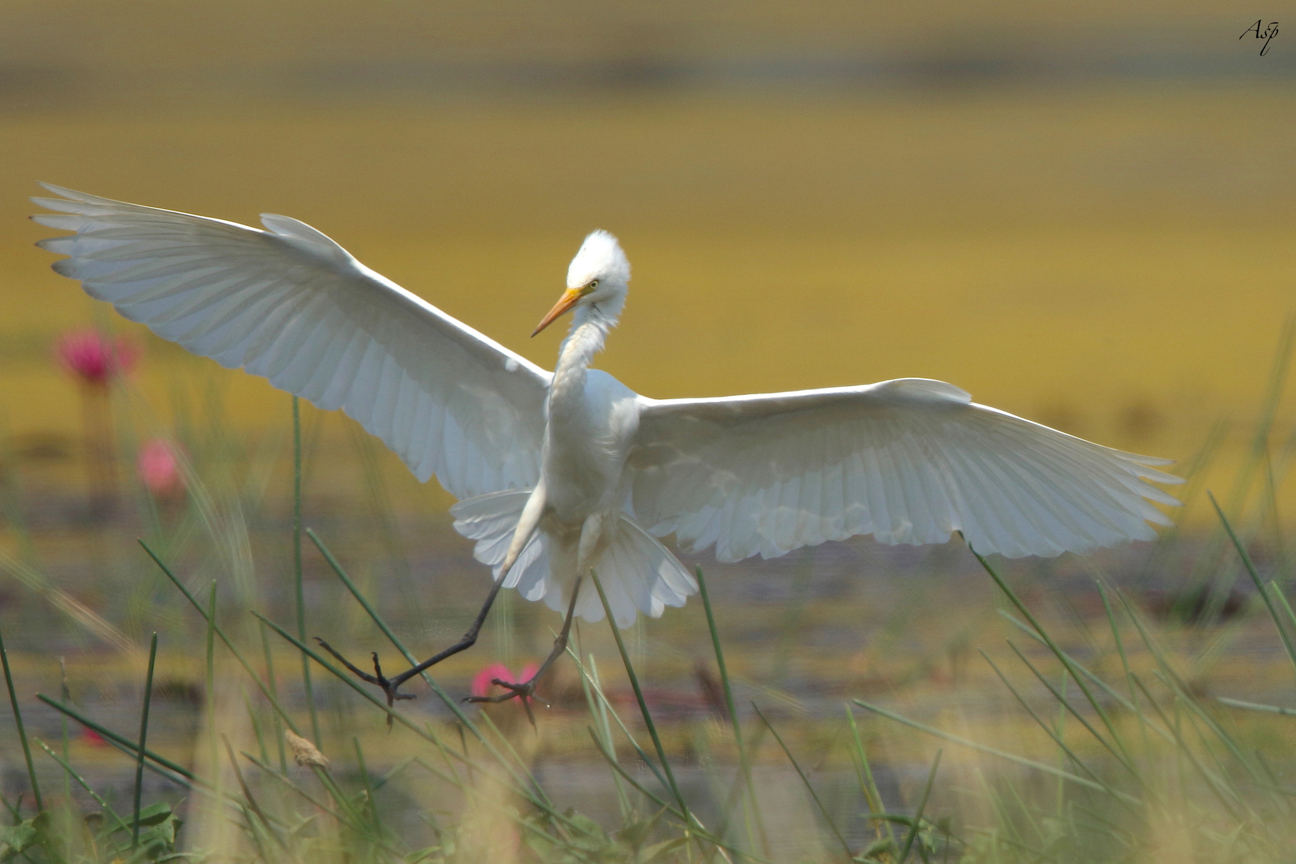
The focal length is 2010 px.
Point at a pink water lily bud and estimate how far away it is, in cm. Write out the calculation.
Position in the image: (95, 355)
Opposite edges: (55, 350), (137, 360)
Size in pixels = sqrt((137 - 55)^2 + (360 - 350)^2) = 83 px
Real size: about 9.1 cm
Distance = focal length * real size / size in pixels = 2010 * 9.1 / 83 = 220.4 cm
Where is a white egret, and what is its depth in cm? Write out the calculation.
Position in the image: (586, 426)
Opposite edges: (57, 271), (1153, 535)
Size in pixels = sqrt((1153 - 57)^2 + (535 - 271)^2) = 1127 px
Real size: about 103.3 cm
Distance = focal length * real size / size in pixels = 2010 * 103.3 / 1127 = 184.2 cm
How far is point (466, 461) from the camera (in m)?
1.98
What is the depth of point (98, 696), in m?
2.01
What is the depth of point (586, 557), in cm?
188.2
